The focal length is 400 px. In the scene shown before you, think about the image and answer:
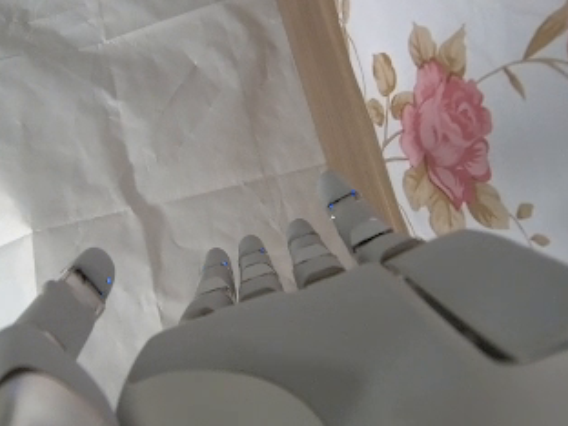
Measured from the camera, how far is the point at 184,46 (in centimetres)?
52.6

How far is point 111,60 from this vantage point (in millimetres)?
505

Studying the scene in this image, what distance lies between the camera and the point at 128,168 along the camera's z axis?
46.6 cm

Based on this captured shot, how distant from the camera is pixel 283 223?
0.508 m

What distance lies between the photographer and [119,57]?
508mm

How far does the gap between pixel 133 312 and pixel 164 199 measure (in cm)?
12.6

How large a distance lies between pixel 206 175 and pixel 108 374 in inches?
9.35

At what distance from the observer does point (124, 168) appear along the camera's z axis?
1.526 ft

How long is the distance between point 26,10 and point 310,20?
41.6 centimetres

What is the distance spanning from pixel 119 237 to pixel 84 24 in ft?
0.976

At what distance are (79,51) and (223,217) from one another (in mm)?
294

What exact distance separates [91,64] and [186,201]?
22.2 centimetres

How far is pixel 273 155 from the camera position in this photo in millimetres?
521

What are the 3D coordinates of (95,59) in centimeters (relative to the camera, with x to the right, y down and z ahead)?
(-25.7, -19.4, 50.2)

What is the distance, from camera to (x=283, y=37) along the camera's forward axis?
1.801 ft

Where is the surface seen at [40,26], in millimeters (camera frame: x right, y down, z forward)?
(-348, -248, 508)

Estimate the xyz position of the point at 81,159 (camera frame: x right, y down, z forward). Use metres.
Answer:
(-0.249, -0.060, 0.453)

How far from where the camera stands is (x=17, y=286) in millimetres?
417
